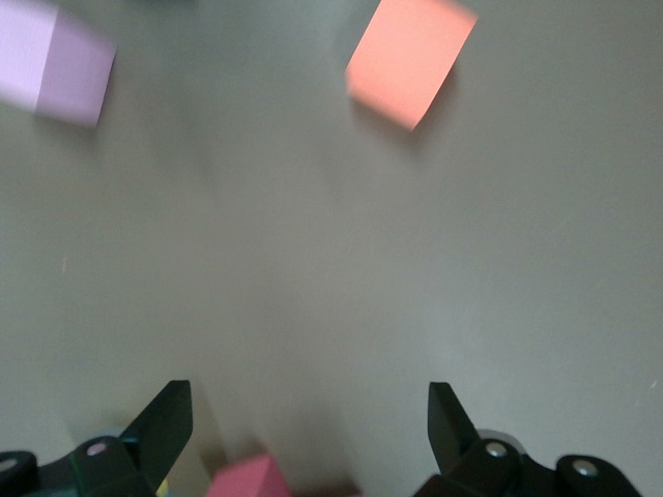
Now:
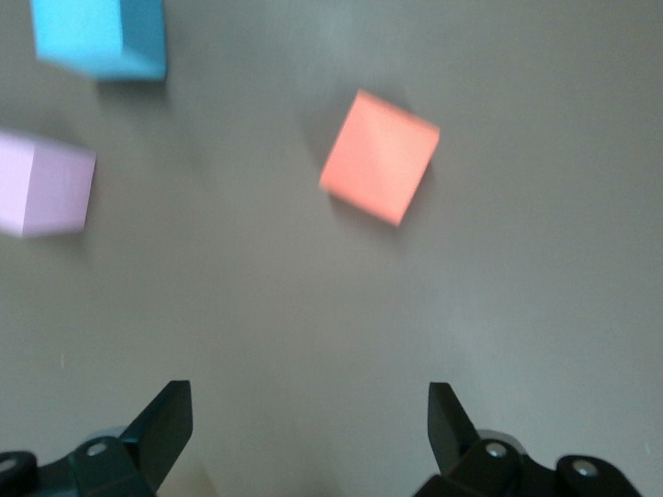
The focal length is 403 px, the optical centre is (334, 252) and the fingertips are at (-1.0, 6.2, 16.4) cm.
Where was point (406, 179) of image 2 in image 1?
[432, 74]
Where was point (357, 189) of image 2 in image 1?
[379, 88]
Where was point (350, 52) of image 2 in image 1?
out of view
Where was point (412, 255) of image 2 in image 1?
[430, 168]
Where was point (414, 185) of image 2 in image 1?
[439, 82]
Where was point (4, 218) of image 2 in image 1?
[17, 85]
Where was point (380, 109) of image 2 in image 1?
out of view
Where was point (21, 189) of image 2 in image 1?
[38, 58]
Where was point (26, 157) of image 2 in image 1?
[45, 25]
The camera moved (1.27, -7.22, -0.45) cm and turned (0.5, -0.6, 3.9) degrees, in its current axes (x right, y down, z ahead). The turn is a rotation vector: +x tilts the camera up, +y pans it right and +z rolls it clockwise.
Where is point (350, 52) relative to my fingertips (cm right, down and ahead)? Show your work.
Match in image 1: out of view, so can't triangulate
Estimated depth ~ 30.6 cm
Right of the camera ~ 1.2 cm
Down from the camera ~ -15.4 cm
Offset = (right, down, depth) - fingertips = (1.2, -15.4, 30.6) - (-1.0, 6.2, 16.4) = (2.2, -21.6, 14.2) cm
Between the fingers? no
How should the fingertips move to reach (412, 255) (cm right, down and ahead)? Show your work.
Match in image 1: (430, 168)
Lens distortion: small
With the camera's turn undone = (430, 168) rotated by (-0.5, 0.6, -3.9) degrees = (428, 165)
Disparity in y = 165 - 255 = -90 px
Pixels from centre = 165 - 252 = -87 px
Depth = (focal length * move down - pixels from centre * move ahead) / disparity = (403 * (-7.22) - (-87) * (-0.45)) / (-90) = (-2909.66 - 39.15) / (-90) = -2948.81 / (-90) = 32.8 cm
Right of the camera = (x - centre x) * depth / focal length = (412 - 334) * 32.8 / 403 = 6.3 cm
Down from the camera = (y - centre y) * depth / focal length = (255 - 252) * 32.8 / 403 = 0.2 cm
Offset = (right, down, depth) - fingertips = (6.3, 0.2, 32.8) - (-1.0, 6.2, 16.4) = (7.3, -6.0, 16.4) cm
Between the fingers? no
